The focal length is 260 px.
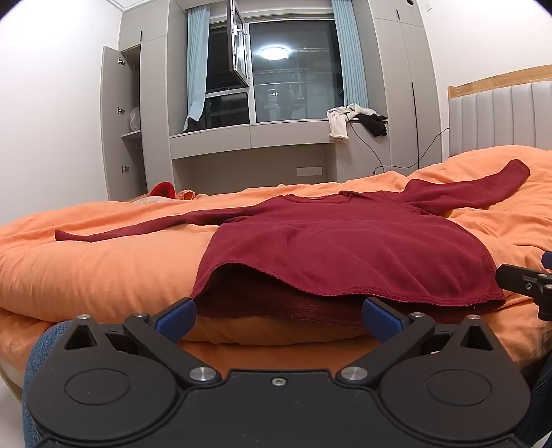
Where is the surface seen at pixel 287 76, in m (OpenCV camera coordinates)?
(0.070, -1.873, 2.552)

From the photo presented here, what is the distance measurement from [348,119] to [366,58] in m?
0.879

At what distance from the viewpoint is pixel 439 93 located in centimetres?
175.4

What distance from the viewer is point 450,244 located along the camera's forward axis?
28.5 centimetres

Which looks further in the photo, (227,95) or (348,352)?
(227,95)

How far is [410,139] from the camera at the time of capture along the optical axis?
191.4 centimetres

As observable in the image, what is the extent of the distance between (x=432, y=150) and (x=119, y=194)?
9.403 feet

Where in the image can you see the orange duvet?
[96, 268]

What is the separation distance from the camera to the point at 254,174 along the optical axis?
2564 mm

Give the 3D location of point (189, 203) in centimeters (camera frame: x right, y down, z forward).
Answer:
(-28.1, -10.7, 75.0)

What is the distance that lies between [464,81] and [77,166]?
307.3cm

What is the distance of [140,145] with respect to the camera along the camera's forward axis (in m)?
2.269

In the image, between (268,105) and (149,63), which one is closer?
(149,63)

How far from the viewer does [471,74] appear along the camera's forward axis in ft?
4.018

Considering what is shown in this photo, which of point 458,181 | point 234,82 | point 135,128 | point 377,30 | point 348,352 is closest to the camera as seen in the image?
point 348,352

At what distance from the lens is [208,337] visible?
0.855 ft

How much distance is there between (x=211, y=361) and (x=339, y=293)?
0.152 m

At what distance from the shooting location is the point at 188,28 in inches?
77.82
